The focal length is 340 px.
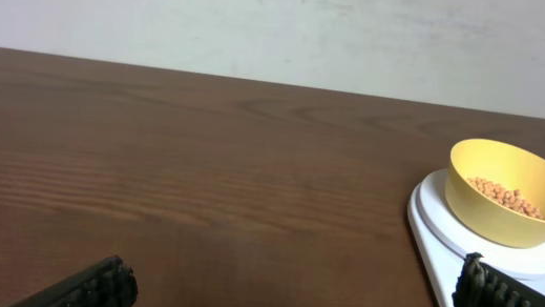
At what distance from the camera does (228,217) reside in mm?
327

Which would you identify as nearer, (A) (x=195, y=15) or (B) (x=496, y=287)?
(B) (x=496, y=287)

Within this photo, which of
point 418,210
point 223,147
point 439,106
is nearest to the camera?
point 418,210

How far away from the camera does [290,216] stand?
0.336m

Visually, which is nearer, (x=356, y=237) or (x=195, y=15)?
(x=356, y=237)

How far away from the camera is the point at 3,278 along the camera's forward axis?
25.4cm

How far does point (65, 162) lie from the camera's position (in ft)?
1.206

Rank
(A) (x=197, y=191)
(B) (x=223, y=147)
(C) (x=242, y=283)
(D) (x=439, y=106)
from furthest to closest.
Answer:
(D) (x=439, y=106) → (B) (x=223, y=147) → (A) (x=197, y=191) → (C) (x=242, y=283)

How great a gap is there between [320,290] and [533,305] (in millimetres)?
219

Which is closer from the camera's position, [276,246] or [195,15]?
[276,246]

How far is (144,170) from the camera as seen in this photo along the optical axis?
14.57 inches

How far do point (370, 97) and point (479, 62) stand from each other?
7.73 inches

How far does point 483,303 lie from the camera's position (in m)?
0.077

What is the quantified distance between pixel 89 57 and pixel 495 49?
68.4 cm

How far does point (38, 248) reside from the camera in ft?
0.909

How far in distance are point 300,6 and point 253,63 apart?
0.120 m

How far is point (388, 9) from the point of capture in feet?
1.733

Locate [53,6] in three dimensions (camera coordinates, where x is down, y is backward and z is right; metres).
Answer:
(-0.224, -0.550, -0.335)

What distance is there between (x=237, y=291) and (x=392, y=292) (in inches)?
4.99

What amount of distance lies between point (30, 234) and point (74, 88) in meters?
0.280

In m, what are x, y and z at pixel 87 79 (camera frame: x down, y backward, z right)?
(-0.110, -0.530, -0.274)

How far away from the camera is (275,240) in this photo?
0.309 metres

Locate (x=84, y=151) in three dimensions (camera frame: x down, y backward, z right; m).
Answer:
(-0.001, -0.385, -0.203)
